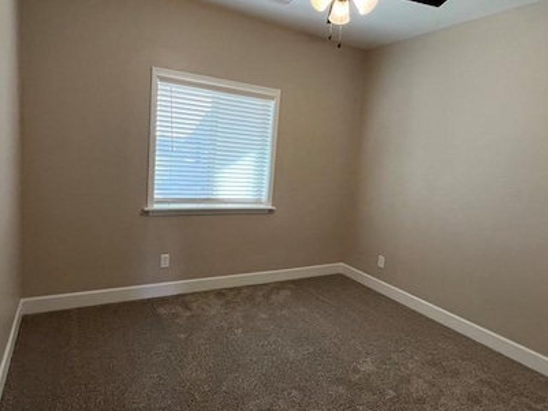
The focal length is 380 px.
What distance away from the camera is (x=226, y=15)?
333 centimetres

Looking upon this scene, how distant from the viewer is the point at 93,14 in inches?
110

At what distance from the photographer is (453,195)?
3.29m

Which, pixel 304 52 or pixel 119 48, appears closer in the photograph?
pixel 119 48

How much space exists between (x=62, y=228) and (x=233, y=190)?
5.00 feet

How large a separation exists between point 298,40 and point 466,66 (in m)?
1.58

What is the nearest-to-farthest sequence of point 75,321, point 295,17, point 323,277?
point 75,321
point 295,17
point 323,277

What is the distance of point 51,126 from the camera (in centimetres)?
279

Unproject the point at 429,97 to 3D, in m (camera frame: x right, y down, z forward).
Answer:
(1.44, -1.01, 3.49)

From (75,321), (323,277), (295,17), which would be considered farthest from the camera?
(323,277)

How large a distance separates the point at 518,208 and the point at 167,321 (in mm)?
2806

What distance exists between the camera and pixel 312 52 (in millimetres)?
3865

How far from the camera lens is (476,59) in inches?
122

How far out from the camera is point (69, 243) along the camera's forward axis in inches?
118

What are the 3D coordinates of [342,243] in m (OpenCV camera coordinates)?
(0.80, 0.44, 4.46)

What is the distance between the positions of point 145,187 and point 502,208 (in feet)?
9.47

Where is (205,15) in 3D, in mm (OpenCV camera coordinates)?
(-602, -1669, 3234)

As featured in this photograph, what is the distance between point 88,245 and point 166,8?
2.06 m

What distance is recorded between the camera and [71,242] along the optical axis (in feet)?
9.83

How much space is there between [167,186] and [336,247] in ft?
6.94

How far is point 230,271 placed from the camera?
12.4ft

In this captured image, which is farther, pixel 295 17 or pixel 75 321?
pixel 295 17

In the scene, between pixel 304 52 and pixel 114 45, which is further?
pixel 304 52
